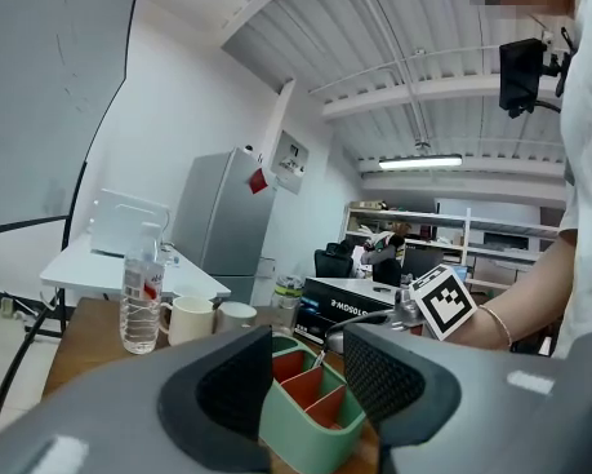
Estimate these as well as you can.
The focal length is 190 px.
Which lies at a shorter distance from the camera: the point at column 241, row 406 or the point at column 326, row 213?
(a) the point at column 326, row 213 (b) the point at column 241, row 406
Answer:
(b) the point at column 241, row 406
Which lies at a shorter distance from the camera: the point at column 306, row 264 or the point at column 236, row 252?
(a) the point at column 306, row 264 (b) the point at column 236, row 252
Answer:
(b) the point at column 236, row 252
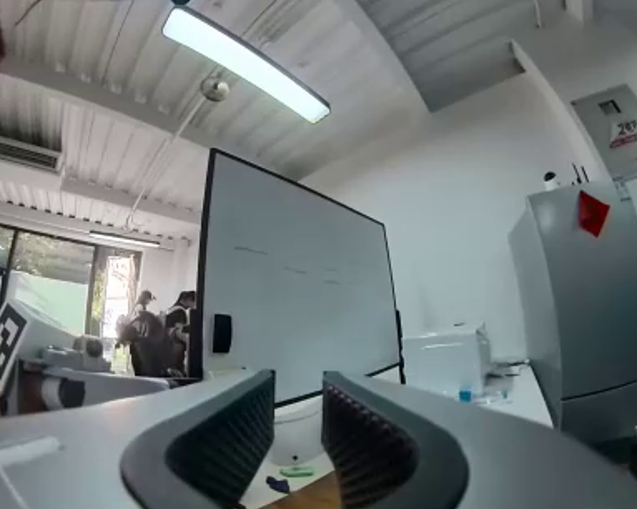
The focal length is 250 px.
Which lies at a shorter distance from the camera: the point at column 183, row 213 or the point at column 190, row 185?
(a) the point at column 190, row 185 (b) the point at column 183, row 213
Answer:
(a) the point at column 190, row 185
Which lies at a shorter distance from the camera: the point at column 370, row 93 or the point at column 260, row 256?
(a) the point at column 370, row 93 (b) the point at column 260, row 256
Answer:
(b) the point at column 260, row 256
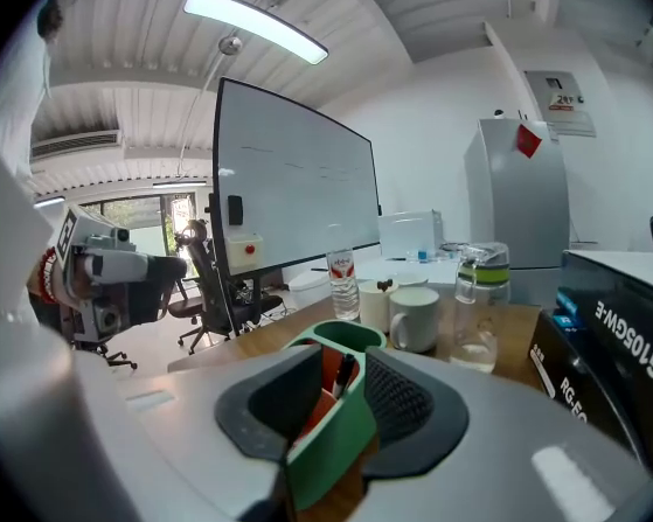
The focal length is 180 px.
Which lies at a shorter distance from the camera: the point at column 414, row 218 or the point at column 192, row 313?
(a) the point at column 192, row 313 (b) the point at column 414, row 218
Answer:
(b) the point at column 414, row 218
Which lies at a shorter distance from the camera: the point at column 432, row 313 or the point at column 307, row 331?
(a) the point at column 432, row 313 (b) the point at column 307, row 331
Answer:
(b) the point at column 307, row 331
